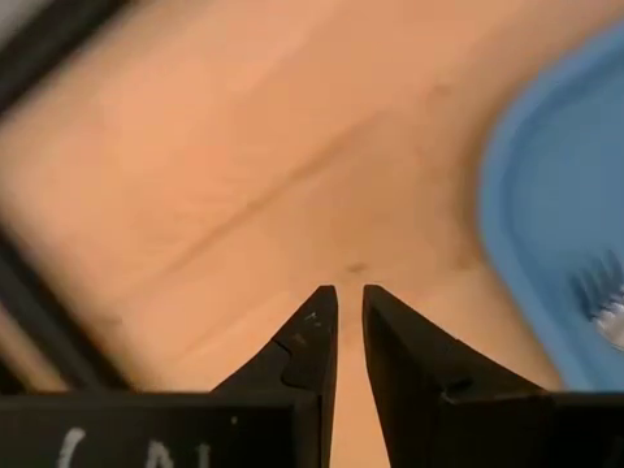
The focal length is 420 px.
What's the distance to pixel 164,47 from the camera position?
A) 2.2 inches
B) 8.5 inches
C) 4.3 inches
B) 8.5 inches

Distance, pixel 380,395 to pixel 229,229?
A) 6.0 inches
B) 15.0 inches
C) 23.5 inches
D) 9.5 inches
A) 6.0 inches

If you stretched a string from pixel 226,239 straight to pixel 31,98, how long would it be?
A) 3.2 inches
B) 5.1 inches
B) 5.1 inches

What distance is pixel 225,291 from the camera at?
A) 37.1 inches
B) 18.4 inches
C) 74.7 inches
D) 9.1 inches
D) 9.1 inches

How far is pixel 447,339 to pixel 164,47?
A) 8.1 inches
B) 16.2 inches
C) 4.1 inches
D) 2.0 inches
A) 8.1 inches

